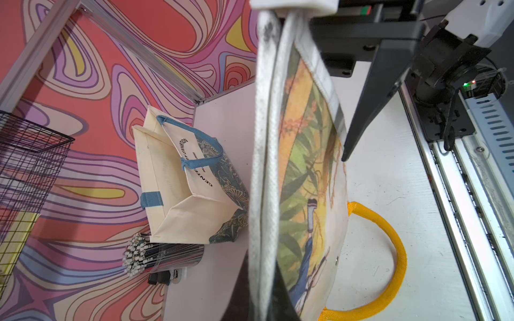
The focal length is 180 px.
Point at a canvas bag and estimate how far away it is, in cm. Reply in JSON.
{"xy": [195, 194], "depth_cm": 30.6}
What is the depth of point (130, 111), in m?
0.599
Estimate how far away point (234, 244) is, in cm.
50.6
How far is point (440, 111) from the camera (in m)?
0.367
